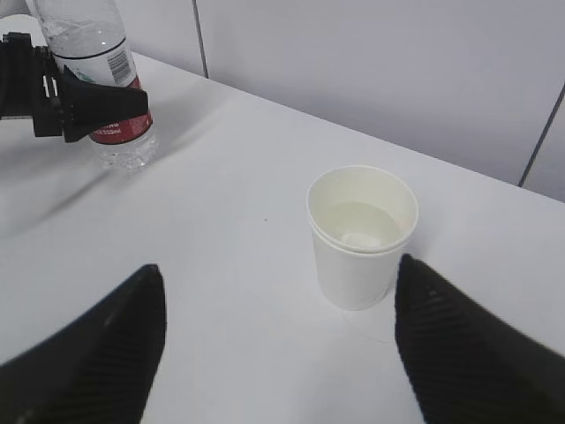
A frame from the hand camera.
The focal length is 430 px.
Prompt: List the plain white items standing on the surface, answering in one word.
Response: Cup

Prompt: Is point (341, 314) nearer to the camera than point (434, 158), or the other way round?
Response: point (341, 314)

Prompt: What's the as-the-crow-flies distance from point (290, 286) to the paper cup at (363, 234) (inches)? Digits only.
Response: 2.9

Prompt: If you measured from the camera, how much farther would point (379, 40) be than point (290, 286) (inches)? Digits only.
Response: 3.7

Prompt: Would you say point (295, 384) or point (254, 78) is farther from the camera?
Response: point (254, 78)

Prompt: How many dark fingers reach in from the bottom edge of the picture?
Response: Two dark fingers reach in from the bottom edge.

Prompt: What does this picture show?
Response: A plain white cup stands on a white surface, with a clear bottle with a red and white label at the upper left beside a black gripper, and two more black gripper fingers at the bottom.

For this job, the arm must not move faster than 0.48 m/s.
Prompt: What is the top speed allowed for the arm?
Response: 0.48 m/s

